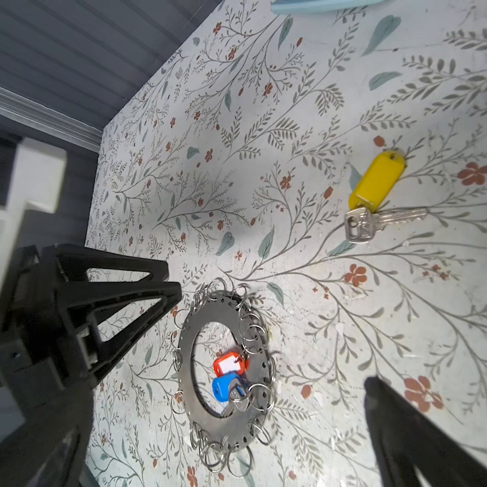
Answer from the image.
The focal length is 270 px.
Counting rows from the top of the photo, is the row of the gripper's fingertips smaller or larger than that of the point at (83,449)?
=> The row number is smaller for the gripper's fingertips.
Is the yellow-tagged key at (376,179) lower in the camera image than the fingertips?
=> Nope.
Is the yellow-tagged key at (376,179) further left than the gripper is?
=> nope
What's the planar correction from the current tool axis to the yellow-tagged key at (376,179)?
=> To line the gripper up with the yellow-tagged key at (376,179) in its own frame, it should move 11.0 cm right and 3.3 cm up.
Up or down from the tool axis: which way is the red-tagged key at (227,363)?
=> In the tool frame, pointing straight at the red-tagged key at (227,363) requires the gripper to move down.
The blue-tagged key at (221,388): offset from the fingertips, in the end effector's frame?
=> The TCP reaches the blue-tagged key at (221,388) after a tool-frame translation of 0.6 cm left, 16.2 cm down and 11.9 cm forward.
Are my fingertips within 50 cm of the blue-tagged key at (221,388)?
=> yep
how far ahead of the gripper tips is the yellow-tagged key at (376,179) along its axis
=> To be level with the yellow-tagged key at (376,179), the gripper must still advance 13.4 cm.
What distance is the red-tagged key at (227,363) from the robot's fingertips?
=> The gap between the jaw tips and the red-tagged key at (227,363) is about 19.3 cm.
